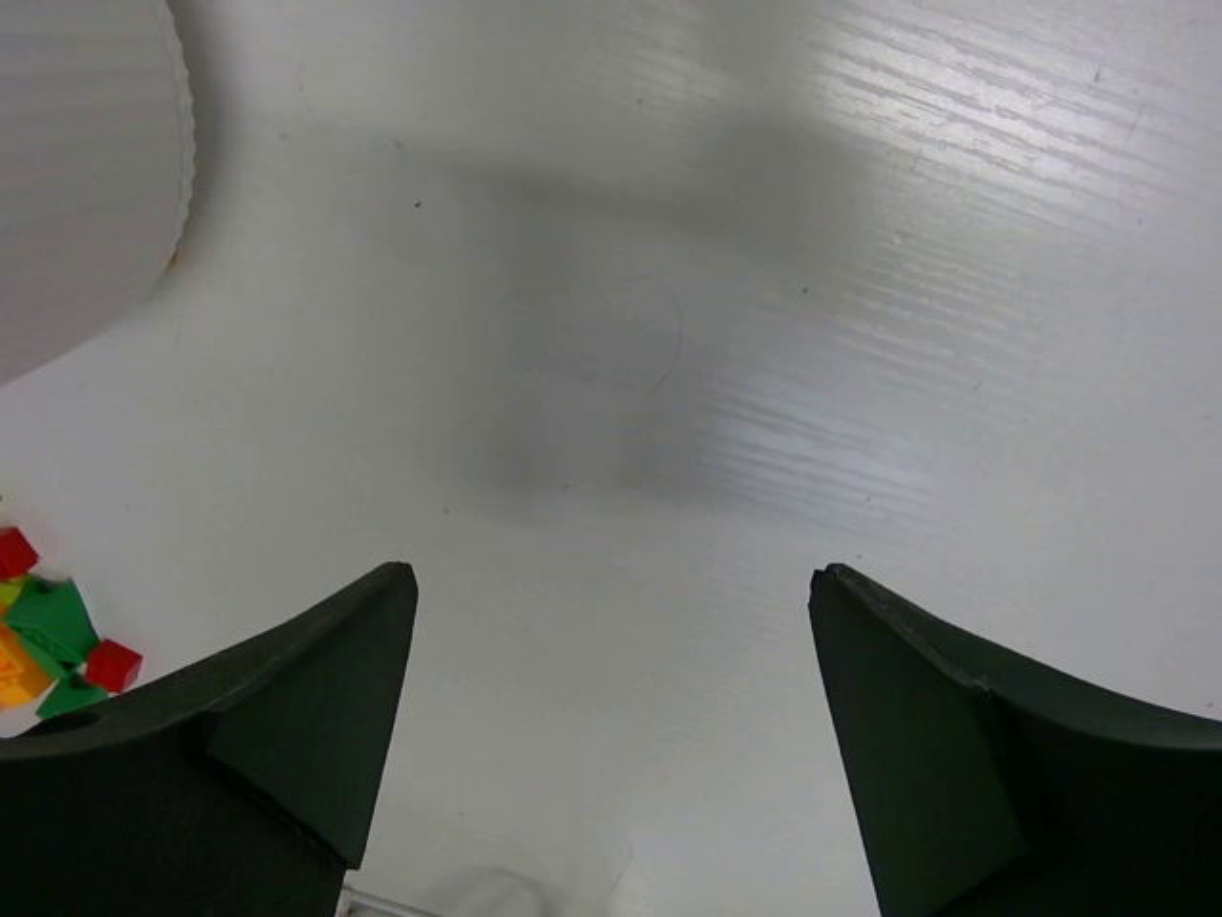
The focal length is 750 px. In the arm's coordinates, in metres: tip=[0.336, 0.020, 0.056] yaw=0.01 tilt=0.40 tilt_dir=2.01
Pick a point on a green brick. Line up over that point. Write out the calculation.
Green brick: at (48, 616)
Where the gripper would land: (656, 423)
Error right in the image ~ -0.224 m
Error up in the image ~ -0.091 m
Image right, in the arm's axes = (cos(yaw), sin(yaw)) = (cos(0.01), sin(0.01)) = (1.000, 0.010)
Image up, in the arm's axes = (-sin(yaw), cos(yaw)) = (-0.010, 1.000)
Move = error right * image right + error up * image up = -0.224 * (1.000, 0.010) + (-0.091) * (-0.010, 1.000) = (-0.223, -0.093) m
Goal = tip + move = (0.336, 0.020) + (-0.223, -0.093) = (0.113, -0.073) m
Distance to move = sqrt((-0.223)**2 + (-0.093)**2) = 0.242 m
Lined up to begin with (within 0.02 m)? 0.242 >= 0.02, so no
